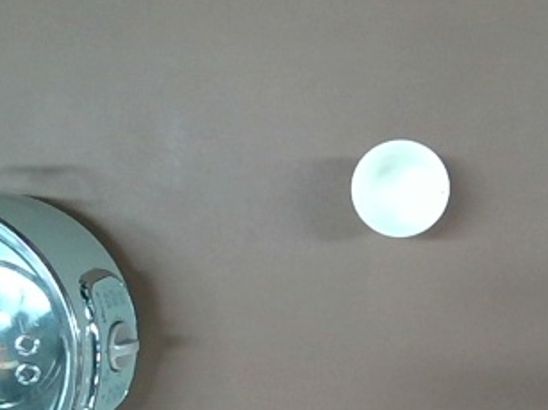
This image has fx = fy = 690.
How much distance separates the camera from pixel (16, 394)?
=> Around 0.618 m.
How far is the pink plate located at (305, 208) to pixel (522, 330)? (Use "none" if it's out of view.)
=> none
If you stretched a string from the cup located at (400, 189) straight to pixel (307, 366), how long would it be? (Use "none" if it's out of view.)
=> Close to 0.192 m.
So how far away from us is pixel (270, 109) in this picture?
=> Looks like 0.650 m.
